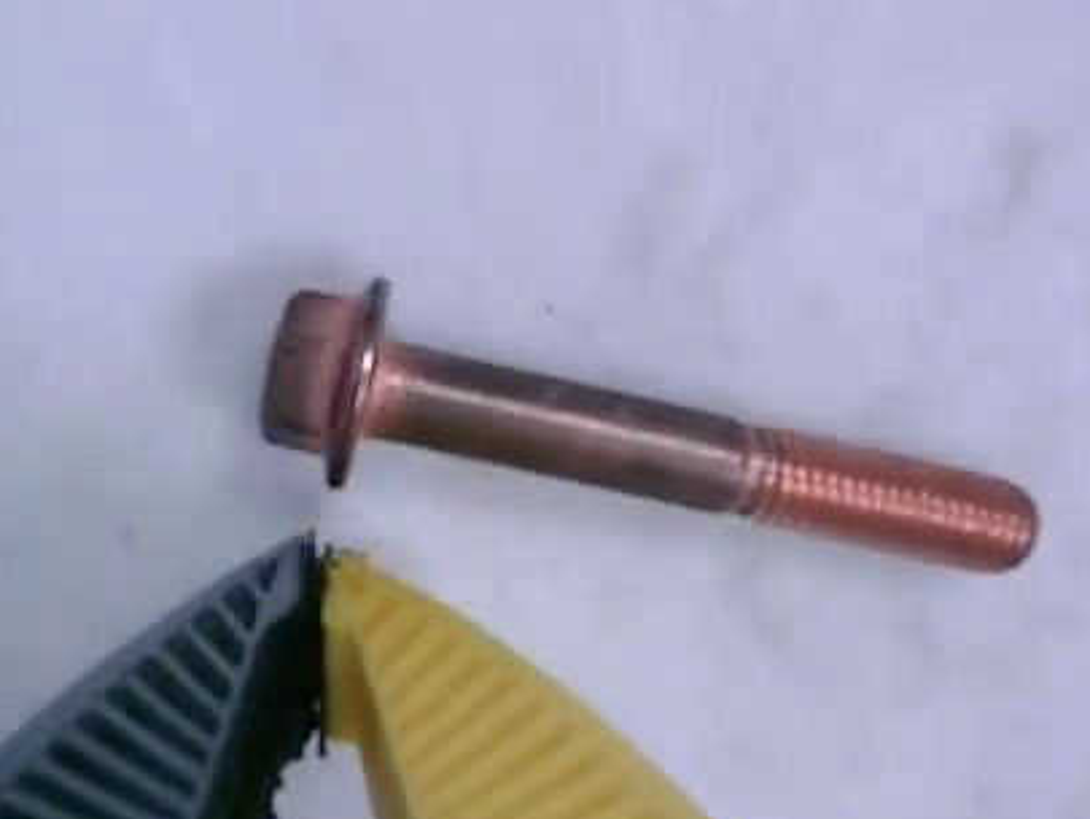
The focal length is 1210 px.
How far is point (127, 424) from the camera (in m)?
0.13
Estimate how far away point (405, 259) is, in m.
0.12
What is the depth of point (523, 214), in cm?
12.2
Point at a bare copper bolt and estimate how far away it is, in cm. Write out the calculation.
Position in the image: (623, 427)
Endpoints: (267, 371), (939, 460)
Span in pixels = √((939 - 267)² + (460 - 371)²) = 678 px
True span ≈ 6.9 cm
Depth = focal length × true span / span in pixels = 1210 × 6.9 / 678 = 12.3 cm
